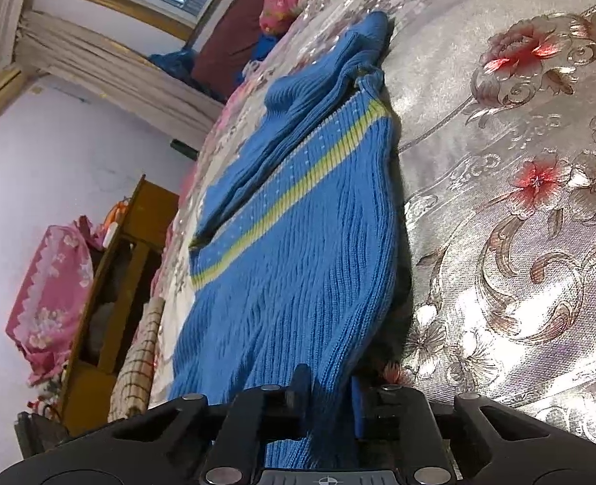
Distance from the wooden cabinet at pixel [114, 300] to the spot at pixel [316, 335] (centimeters)?
152 centimetres

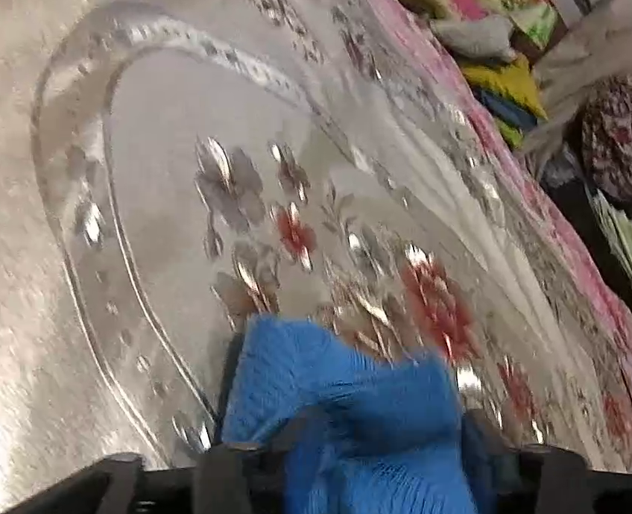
Distance from the spot at pixel [614, 166] to the spot at pixel [580, 139] (centimeters)?
18 centimetres

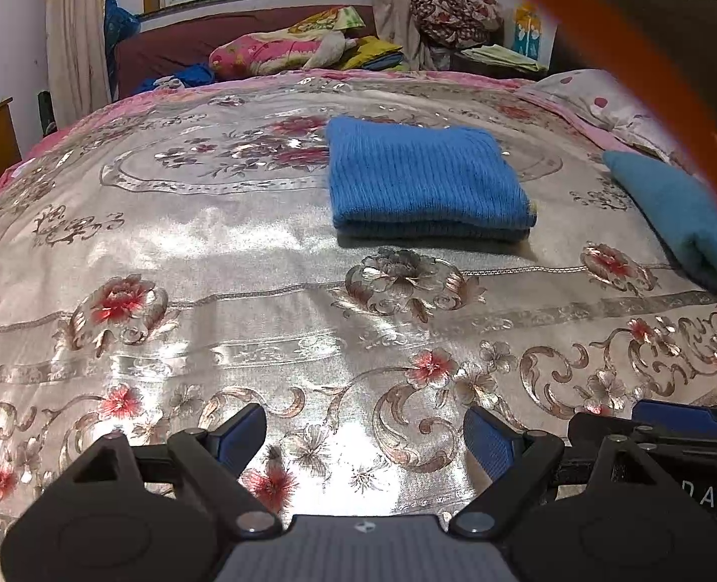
Distance from the blue ribbed knit garment at pixel [422, 181] to the shiny silver floral bedspread at pixel [211, 257] (centimeters)?
18 centimetres

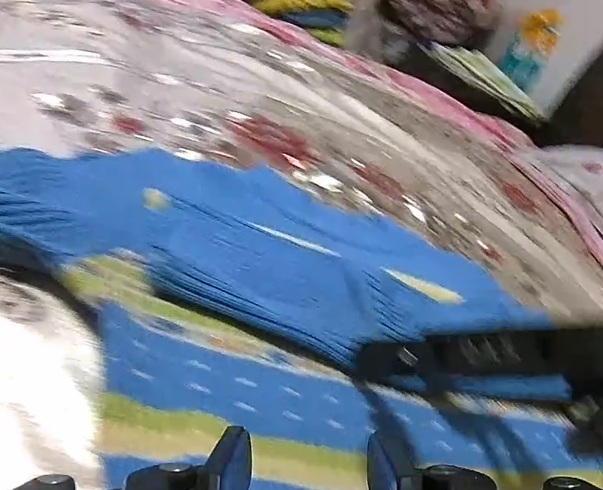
Distance from the spot at pixel [44, 65] to the sweater at pixel [276, 308] (centimeters)?
32 centimetres

